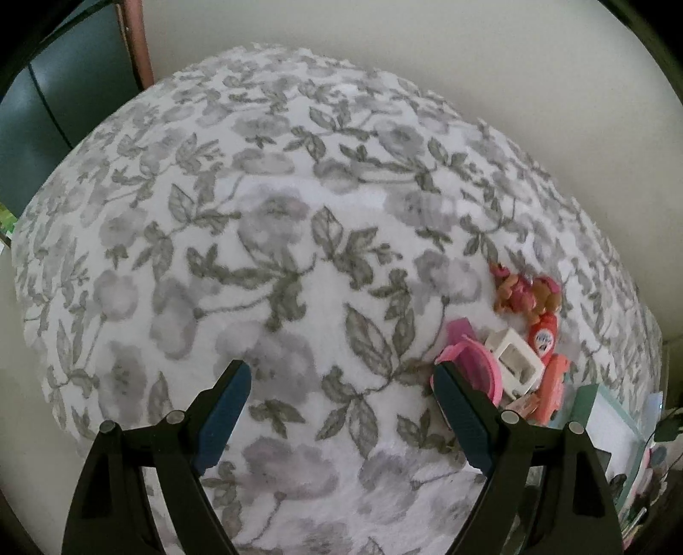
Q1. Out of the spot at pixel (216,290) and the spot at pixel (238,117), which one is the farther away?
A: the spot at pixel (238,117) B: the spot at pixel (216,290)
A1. A

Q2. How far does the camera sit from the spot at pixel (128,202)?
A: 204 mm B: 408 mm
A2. A

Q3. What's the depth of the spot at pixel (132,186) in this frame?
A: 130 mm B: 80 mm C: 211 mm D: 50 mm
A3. C

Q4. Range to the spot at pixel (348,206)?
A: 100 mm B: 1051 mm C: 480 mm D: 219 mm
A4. D

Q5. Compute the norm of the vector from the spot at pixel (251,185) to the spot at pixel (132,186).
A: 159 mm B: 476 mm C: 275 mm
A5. A

